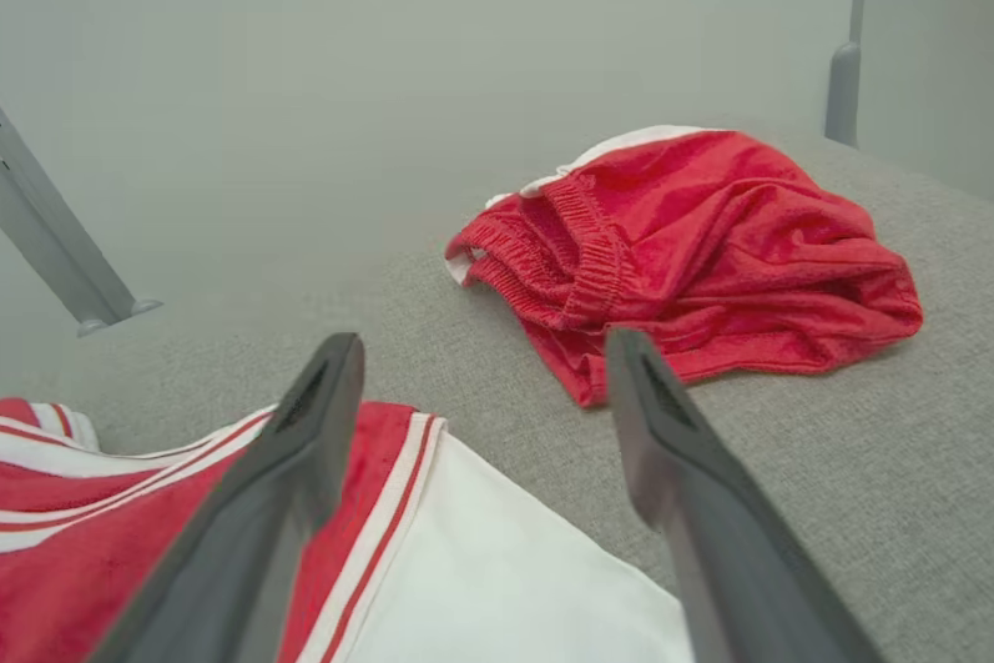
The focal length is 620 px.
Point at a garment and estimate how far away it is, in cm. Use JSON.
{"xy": [680, 241], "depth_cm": 25.5}
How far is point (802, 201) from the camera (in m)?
0.242
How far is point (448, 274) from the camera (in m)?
0.350
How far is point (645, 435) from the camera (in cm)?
8.9
